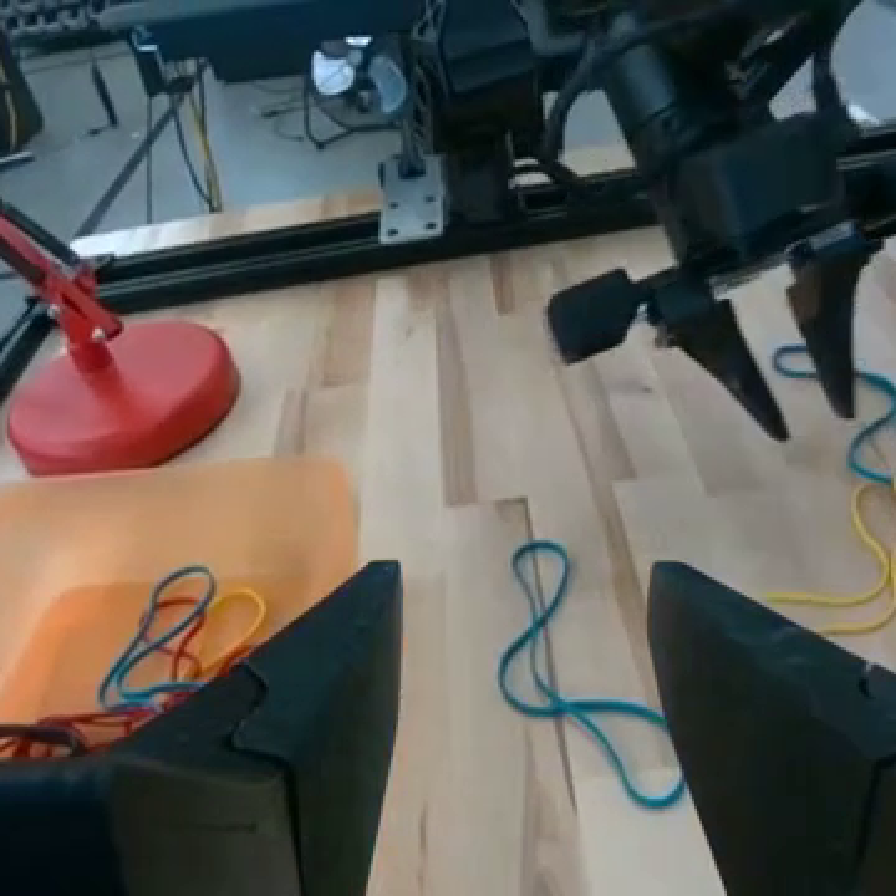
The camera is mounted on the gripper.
Question: left or right of the gripper, the orange bin at [3, 633]?
A) left
B) right
Answer: A

Question: Would moving the gripper 40 centimeters in its pointing direction leave it still before the orange bin at [3, 633]?
A) No
B) Yes
Answer: A

Question: vertical offset, wrist-cam image, gripper line to the orange bin at [3, 633]
A) 16.3 centimeters up
B) 16.3 centimeters down
Answer: B

